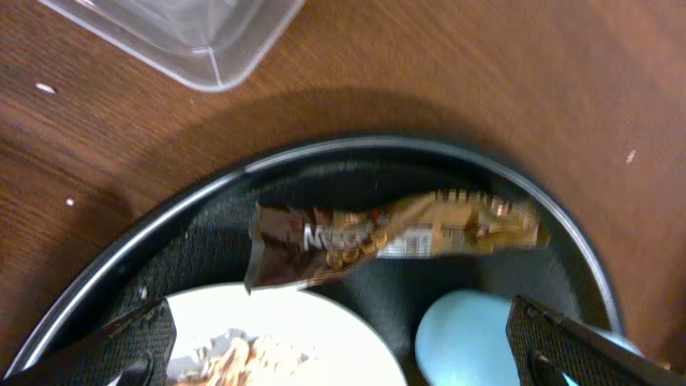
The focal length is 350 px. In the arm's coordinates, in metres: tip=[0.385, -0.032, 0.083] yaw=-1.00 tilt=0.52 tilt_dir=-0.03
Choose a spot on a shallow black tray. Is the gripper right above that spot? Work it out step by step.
Shallow black tray: at (182, 251)
Spot straight below the gripper: (302, 269)
Offset right in the picture ~ -0.050 m
Offset up in the picture ~ 0.004 m
Picture right, in the arm's axes = (cos(yaw), sin(yaw)) = (cos(-1.00), sin(-1.00)) = (0.540, -0.841)
Picture up, in the arm's axes = (-sin(yaw), cos(yaw)) = (0.841, 0.540)
Move = offset right * picture right + offset up * picture up = -0.050 * (0.540, -0.841) + 0.004 * (0.841, 0.540) = (-0.024, 0.044) m
Goal = tip + move = (0.385, -0.032) + (-0.024, 0.044) = (0.361, 0.012) m
Distance to move = sqrt((-0.024)**2 + 0.044**2) = 0.050 m
Lined up (within 0.02 m)? 0.050 >= 0.02, so no
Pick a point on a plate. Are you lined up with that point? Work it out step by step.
Plate: at (308, 322)
Spot straight below the gripper: (302, 269)
Offset right in the picture ~ 0.009 m
Offset up in the picture ~ -0.034 m
Picture right, in the arm's axes = (cos(yaw), sin(yaw)) = (cos(-1.00), sin(-1.00)) = (0.540, -0.841)
Picture up, in the arm's axes = (-sin(yaw), cos(yaw)) = (0.841, 0.540)
Move = offset right * picture right + offset up * picture up = 0.009 * (0.540, -0.841) + (-0.034) * (0.841, 0.540) = (-0.024, -0.026) m
Goal = tip + move = (0.385, -0.032) + (-0.024, -0.026) = (0.361, -0.058) m
Distance to move = sqrt((-0.024)**2 + (-0.026)**2) = 0.035 m
Lined up (within 0.02 m)? 0.035 >= 0.02, so no
